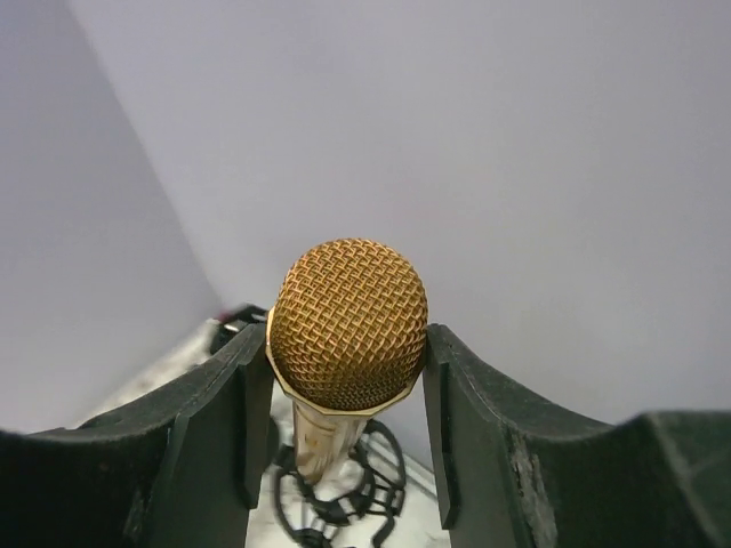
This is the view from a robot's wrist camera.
What's the range from the camera to pixel (22, 218)?

53.5 centimeters

i need the depth for pixel (25, 336)

59.1 centimeters

Estimate depth: pixel (238, 192).

52.5 centimeters

Does pixel (390, 307) appear closer to the camera than pixel (705, 82) in this picture?

yes

Report the depth value at pixel (219, 159).

50.5 centimeters

is pixel (113, 34) closer than 90 centimeters to the camera

yes

